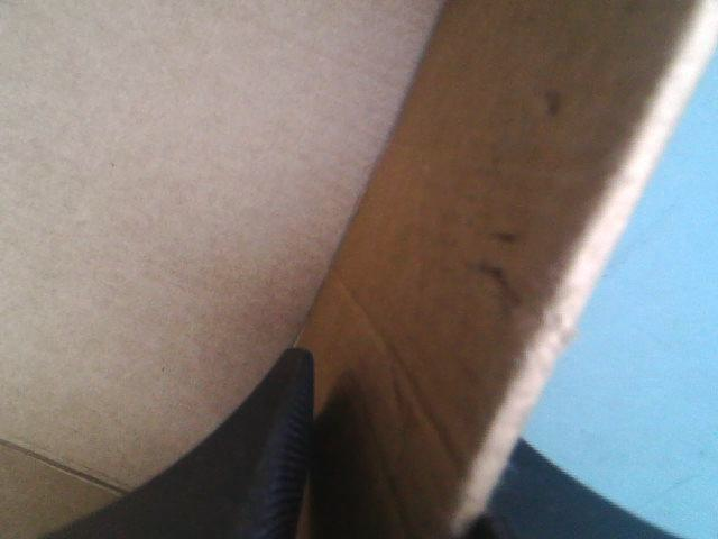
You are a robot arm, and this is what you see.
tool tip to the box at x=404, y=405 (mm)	38
